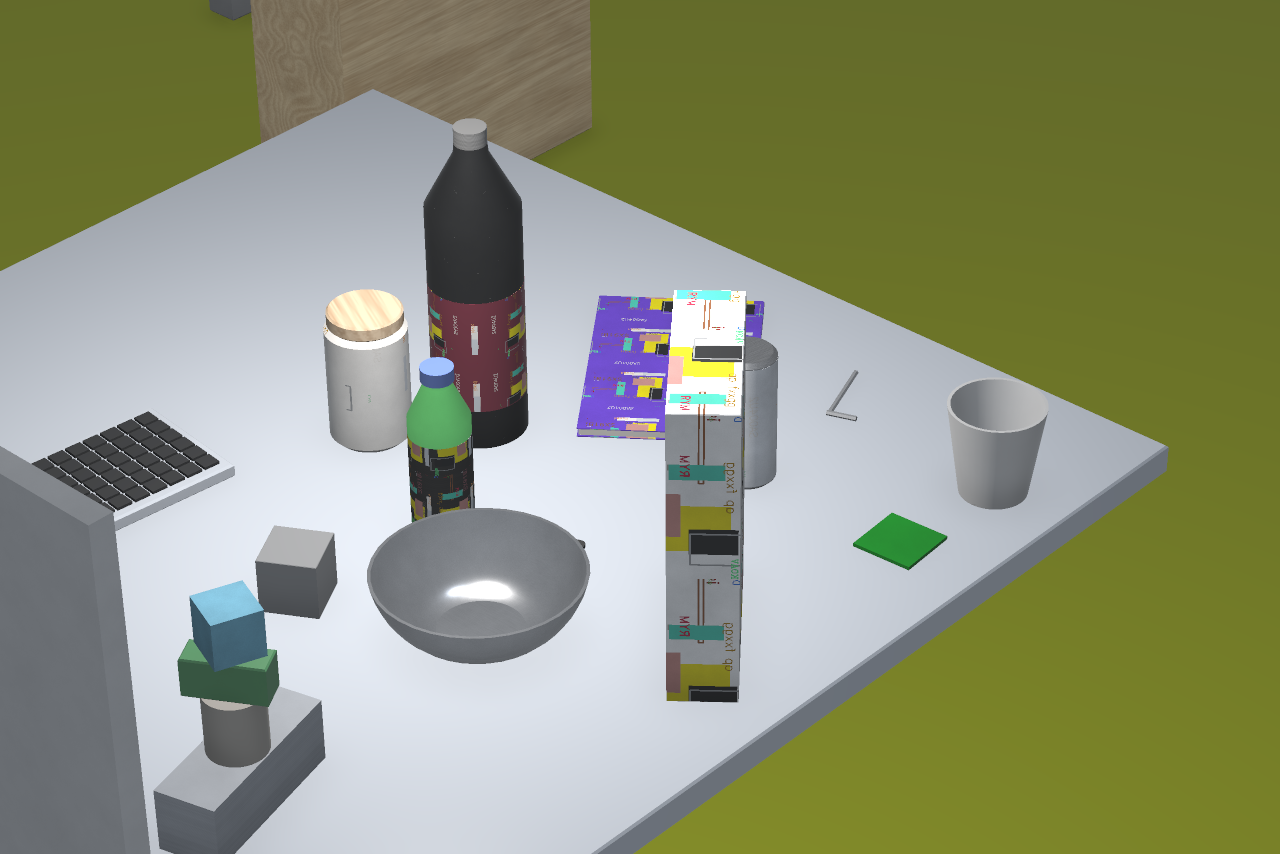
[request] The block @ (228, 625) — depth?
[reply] It's roughly 8.8ft from the lens.
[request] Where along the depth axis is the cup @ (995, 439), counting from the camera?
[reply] I'd estimate 10.1ft.
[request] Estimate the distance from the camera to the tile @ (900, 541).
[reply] It's about 10.2ft away.
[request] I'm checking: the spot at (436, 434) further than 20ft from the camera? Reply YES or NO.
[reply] NO
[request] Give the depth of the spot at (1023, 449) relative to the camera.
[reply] Looks like 10.2ft.
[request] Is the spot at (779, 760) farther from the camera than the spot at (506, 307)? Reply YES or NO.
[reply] YES
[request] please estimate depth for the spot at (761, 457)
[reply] The camera is 10.4ft from the spot at (761, 457).
